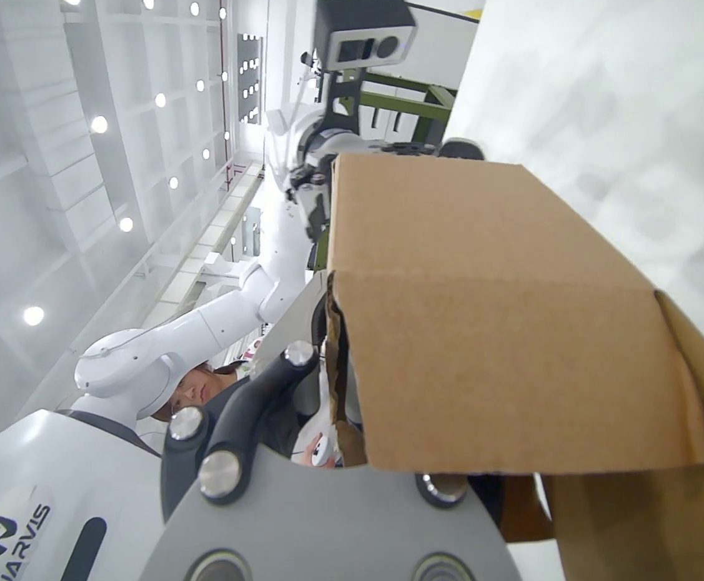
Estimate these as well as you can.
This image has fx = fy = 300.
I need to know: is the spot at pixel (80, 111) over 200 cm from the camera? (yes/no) Yes
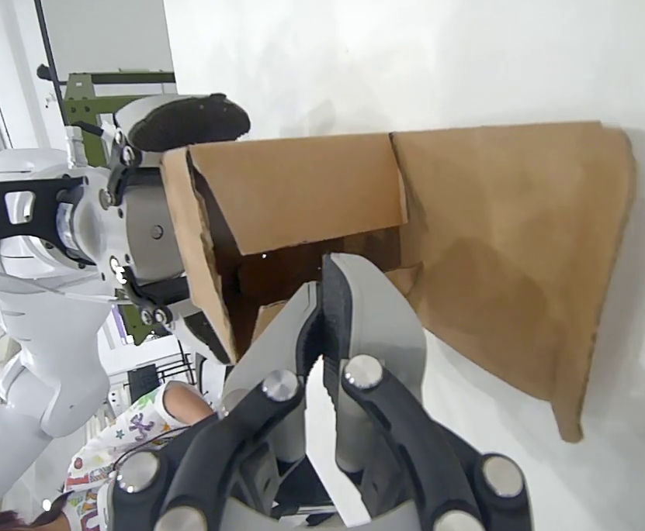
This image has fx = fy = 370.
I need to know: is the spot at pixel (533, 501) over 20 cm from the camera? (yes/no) No
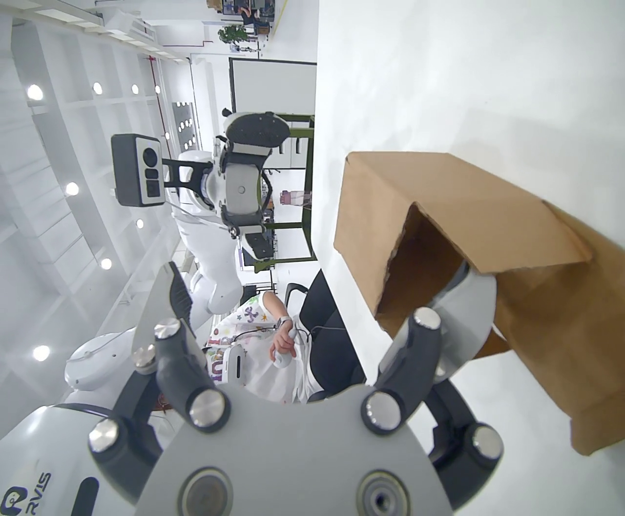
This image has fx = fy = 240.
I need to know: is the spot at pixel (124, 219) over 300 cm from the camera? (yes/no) Yes
